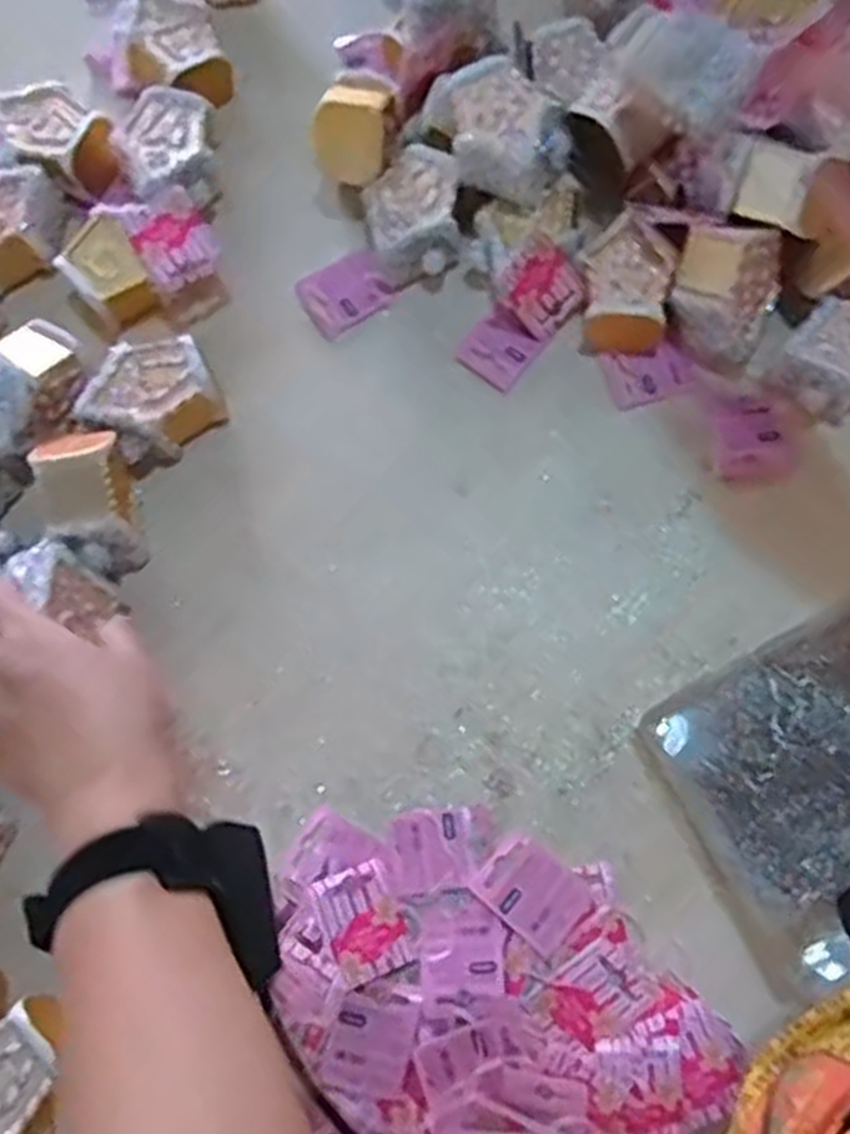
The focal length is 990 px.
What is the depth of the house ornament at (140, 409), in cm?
63.7
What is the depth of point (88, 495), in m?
0.583
